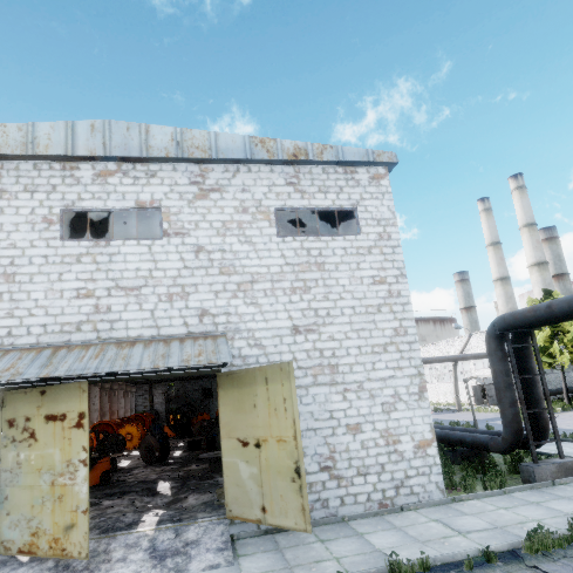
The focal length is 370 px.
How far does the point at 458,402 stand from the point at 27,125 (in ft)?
129

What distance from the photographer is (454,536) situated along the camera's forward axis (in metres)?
8.22

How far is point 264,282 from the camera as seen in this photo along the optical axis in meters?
11.6

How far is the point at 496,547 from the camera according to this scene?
727cm

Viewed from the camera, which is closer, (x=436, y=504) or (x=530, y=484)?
(x=436, y=504)

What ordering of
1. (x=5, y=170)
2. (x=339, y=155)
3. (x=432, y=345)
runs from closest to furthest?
1. (x=5, y=170)
2. (x=339, y=155)
3. (x=432, y=345)

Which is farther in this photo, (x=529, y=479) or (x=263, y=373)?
(x=529, y=479)

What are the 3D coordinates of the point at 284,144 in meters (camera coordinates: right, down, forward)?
(-0.12, -4.65, 12.91)

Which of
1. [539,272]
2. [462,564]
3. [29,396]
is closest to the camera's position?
[462,564]

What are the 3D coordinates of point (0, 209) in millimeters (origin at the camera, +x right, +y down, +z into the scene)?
(-8200, -2193, 10535)

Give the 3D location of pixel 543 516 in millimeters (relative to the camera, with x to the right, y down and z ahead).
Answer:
(6210, 5594, 8990)

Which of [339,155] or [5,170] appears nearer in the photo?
[5,170]

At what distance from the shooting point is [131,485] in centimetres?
1421

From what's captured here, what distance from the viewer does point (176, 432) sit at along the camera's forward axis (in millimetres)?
31713

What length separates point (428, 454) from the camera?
11.2 m

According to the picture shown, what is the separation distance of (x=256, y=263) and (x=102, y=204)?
492cm

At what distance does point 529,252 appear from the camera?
58.8 meters

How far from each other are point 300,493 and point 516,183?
67001 mm

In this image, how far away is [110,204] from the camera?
11.3 m

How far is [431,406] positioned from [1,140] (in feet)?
160

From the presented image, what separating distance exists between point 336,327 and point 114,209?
303 inches

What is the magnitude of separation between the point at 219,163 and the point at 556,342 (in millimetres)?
32021

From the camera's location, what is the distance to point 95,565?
7651mm
